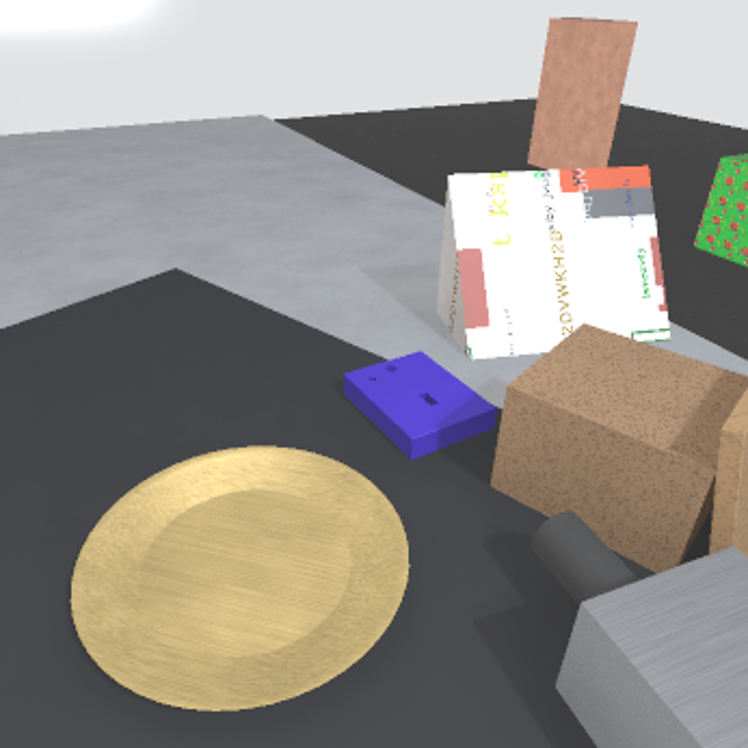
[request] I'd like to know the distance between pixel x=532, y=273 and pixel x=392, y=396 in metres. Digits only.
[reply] 0.15
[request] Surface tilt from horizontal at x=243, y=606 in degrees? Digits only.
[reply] 0
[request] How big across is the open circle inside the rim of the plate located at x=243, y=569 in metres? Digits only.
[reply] 0.13
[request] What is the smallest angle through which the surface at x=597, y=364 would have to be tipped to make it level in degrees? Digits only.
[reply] 0
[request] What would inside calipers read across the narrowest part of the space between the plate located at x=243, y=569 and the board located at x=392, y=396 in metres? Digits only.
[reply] 0.03
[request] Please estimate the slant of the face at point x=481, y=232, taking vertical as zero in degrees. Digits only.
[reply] 35
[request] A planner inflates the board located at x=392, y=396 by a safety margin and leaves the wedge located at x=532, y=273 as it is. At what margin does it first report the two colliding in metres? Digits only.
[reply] 0.04
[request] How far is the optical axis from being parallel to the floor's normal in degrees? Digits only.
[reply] 58
